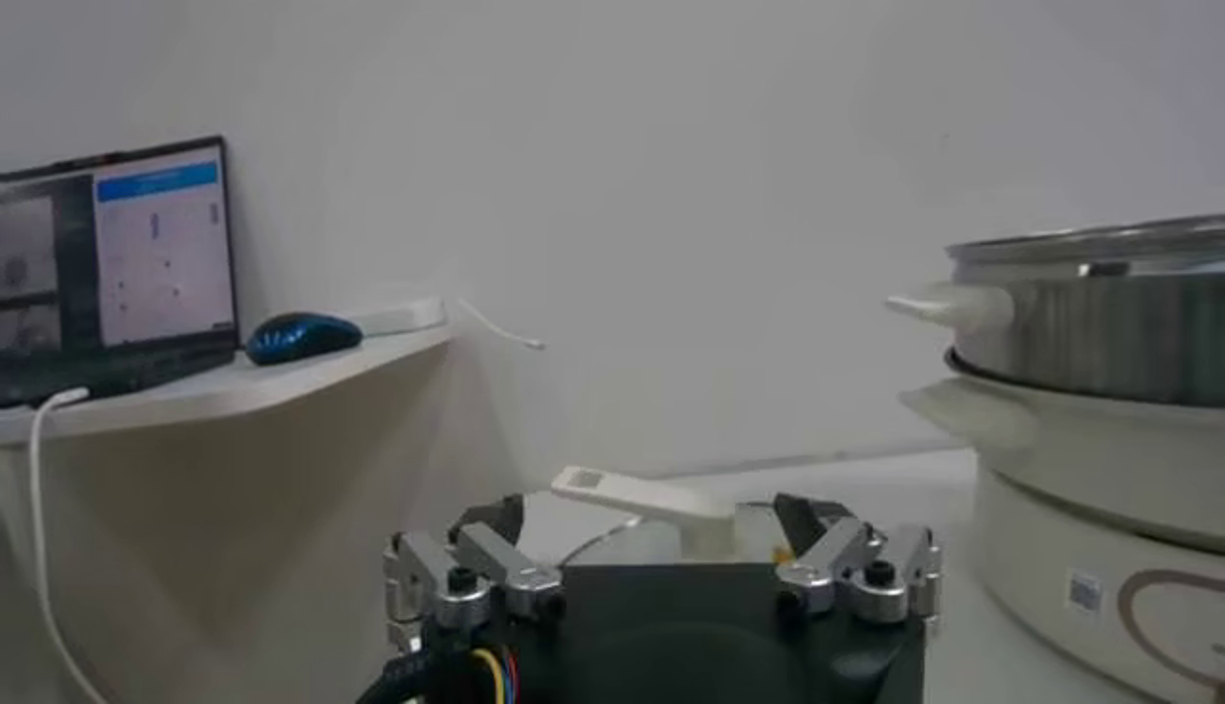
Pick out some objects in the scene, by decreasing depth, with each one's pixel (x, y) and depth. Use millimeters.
black laptop: [117, 270]; 702 mm
white power adapter: [420, 314]; 637 mm
blue computer mouse: [293, 335]; 496 mm
white electric steamer pot: [1088, 389]; 283 mm

